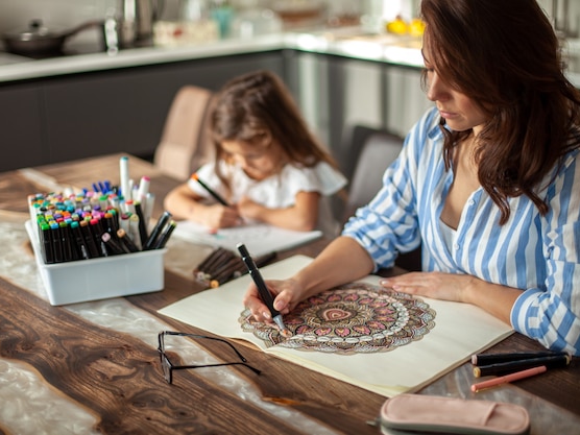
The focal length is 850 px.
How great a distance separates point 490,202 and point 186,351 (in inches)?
23.5

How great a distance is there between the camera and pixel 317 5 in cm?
410

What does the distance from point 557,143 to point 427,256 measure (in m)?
0.40

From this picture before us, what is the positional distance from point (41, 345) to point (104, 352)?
113 mm

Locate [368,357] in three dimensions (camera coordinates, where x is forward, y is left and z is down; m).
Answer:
(1.29, -0.12, 0.21)

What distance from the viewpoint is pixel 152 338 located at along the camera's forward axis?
138cm

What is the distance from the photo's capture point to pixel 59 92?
334 centimetres

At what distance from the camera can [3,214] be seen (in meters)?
2.03

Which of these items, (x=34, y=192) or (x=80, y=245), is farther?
(x=34, y=192)

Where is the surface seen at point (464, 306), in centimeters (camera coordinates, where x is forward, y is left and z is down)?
(146, -30, 15)

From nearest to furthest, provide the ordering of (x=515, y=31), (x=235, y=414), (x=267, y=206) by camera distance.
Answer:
1. (x=235, y=414)
2. (x=515, y=31)
3. (x=267, y=206)

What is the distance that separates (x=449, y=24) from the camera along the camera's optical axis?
53.3 inches

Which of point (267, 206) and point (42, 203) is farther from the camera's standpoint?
point (267, 206)

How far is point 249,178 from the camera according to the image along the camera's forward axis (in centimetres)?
226

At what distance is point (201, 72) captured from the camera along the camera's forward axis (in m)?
3.70

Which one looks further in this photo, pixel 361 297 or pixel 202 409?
pixel 361 297

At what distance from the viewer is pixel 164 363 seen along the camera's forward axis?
1285 millimetres

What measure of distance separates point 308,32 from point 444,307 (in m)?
2.59

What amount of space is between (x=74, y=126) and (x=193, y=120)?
65 cm

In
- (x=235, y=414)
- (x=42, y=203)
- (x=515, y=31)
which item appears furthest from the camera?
(x=42, y=203)

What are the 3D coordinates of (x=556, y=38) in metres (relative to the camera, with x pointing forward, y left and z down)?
(1.40, -0.44, -0.29)

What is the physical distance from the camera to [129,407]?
3.84 feet

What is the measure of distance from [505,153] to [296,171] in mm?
838
